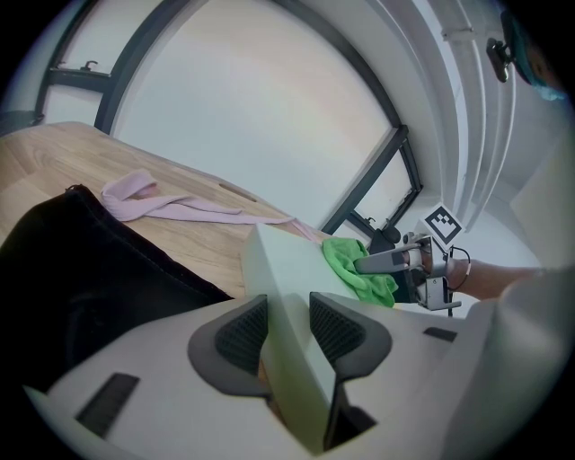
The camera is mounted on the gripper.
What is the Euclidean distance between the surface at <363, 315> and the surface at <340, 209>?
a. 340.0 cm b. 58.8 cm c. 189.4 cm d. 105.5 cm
d
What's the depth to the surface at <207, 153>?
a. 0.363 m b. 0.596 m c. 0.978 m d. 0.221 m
b
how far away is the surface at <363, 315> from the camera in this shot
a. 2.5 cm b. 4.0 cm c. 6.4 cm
c
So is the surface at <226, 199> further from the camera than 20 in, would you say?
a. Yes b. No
b
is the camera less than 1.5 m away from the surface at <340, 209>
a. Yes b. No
a
